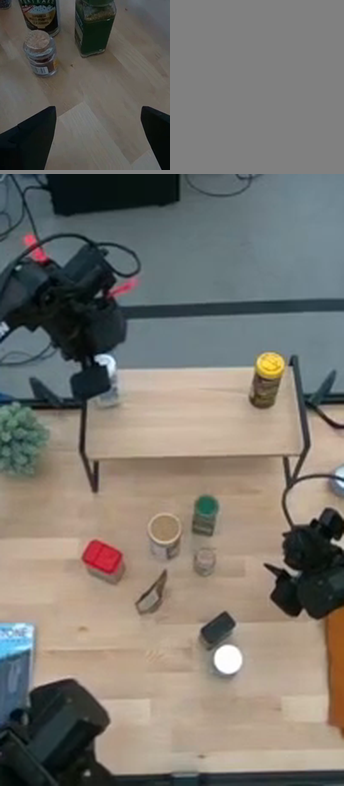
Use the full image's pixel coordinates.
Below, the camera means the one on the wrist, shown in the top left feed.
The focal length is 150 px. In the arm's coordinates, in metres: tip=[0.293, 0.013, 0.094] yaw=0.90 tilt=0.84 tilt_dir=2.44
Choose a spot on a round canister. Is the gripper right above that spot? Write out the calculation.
Round canister: pixel (39, 14)
Spot straight below the gripper: (90, 136)
Gap right in the picture: about -0.075 m
Gap up in the picture: about 0.156 m
Picture right, in the arm's axes = (cos(yaw), sin(yaw)) = (cos(0.90), sin(0.90)) = (0.622, 0.783)
Picture up, in the arm's axes = (-sin(yaw), cos(yaw)) = (-0.783, 0.622)
Move = gap right * picture right + gap up * picture up = -0.075 * (0.622, 0.783) + 0.156 * (-0.783, 0.622) = (-0.169, 0.038) m
Target = tip + move = (0.293, 0.013) + (-0.169, 0.038) = (0.124, 0.051) m
Length of the move = sqrt((-0.169)^2 + 0.038^2) = 0.173 m
Lined up (within 0.02 m)? 0.173 >= 0.02, so no
